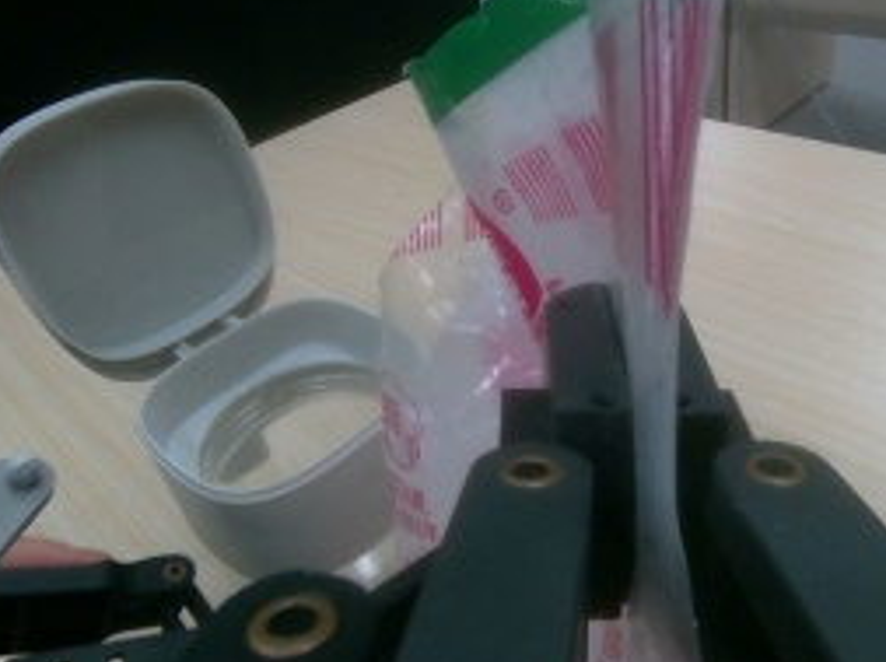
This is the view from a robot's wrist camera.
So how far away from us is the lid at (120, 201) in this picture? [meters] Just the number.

0.213

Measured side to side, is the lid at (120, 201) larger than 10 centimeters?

Nope.

